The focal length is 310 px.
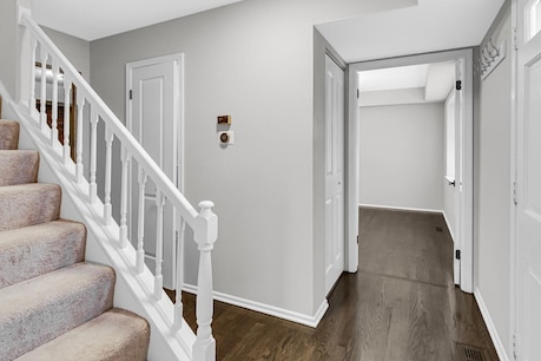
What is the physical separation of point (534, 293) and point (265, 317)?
165cm

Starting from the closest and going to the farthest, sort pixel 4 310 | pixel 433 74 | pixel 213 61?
pixel 4 310 → pixel 213 61 → pixel 433 74

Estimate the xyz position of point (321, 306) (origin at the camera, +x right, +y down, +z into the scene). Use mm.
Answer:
(386, 946, 2472)

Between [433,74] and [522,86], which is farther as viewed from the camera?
[433,74]

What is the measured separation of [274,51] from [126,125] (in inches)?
68.5

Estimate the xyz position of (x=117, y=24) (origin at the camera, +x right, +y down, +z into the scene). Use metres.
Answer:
(-1.42, -1.46, 2.76)

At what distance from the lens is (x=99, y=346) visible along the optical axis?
1.33 meters

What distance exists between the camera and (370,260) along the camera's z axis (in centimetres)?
372

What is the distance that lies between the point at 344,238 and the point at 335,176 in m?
0.77

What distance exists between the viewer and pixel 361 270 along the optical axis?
3.41 m

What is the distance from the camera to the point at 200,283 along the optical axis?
4.79 ft

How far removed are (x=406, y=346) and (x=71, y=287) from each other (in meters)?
1.99

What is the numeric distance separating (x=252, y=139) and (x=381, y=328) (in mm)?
1653

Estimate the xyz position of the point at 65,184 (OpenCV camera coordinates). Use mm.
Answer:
(-1242, 18, 1876)

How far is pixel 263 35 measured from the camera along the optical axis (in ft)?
7.46

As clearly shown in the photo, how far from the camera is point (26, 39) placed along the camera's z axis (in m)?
2.14

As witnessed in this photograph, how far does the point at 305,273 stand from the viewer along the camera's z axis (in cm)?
232

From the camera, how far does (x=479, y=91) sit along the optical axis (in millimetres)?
2563

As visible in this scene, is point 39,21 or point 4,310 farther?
point 39,21

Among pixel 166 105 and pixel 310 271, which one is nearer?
pixel 310 271

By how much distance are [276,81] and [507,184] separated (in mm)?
1600

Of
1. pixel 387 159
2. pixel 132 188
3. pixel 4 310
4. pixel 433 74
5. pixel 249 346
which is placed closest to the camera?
pixel 4 310

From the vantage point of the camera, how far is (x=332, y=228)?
2918 millimetres
